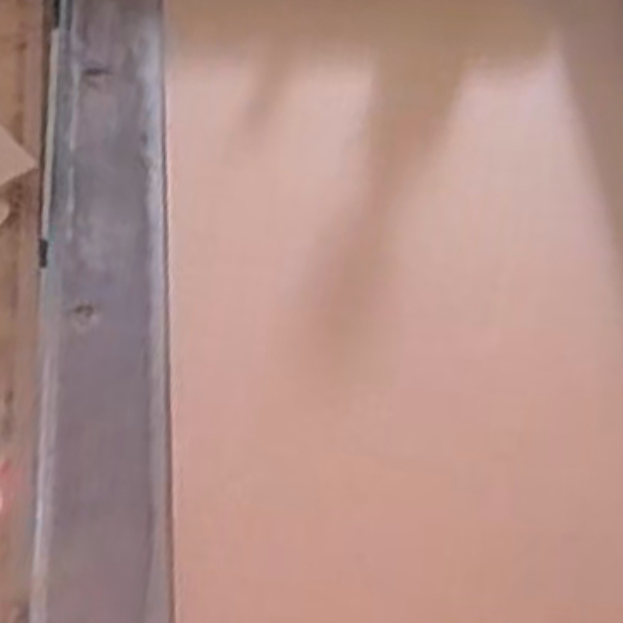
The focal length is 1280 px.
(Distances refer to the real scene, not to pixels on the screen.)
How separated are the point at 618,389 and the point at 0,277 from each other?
36.1cm

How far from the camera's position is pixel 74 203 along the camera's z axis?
0.770m

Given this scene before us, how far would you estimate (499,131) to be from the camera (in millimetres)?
796

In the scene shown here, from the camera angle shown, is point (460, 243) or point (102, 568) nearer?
point (102, 568)

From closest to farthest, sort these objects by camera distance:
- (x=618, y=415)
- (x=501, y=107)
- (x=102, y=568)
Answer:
1. (x=102, y=568)
2. (x=618, y=415)
3. (x=501, y=107)

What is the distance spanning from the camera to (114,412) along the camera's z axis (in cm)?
67.7

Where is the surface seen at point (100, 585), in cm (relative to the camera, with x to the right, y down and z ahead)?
(-10.3, 13.4, 62.3)

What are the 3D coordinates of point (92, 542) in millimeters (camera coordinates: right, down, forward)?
(-109, 115, 631)

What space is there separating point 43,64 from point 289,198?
218 millimetres

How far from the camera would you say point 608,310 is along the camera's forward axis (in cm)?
72.0

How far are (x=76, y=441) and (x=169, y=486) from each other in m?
0.054

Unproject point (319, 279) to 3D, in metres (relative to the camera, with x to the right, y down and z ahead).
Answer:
(0.004, -0.018, 0.745)

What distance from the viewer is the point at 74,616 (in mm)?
619

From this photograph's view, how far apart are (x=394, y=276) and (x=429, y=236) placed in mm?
34

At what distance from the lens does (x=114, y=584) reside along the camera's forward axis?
0.623m

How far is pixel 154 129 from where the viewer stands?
31.15 inches

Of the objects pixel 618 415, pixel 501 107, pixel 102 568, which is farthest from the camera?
pixel 501 107

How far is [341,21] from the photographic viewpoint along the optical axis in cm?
85.0

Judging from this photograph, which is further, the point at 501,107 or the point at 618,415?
the point at 501,107

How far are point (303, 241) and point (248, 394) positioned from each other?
0.107m

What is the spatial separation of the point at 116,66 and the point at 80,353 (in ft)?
0.708

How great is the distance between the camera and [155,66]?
2.682ft
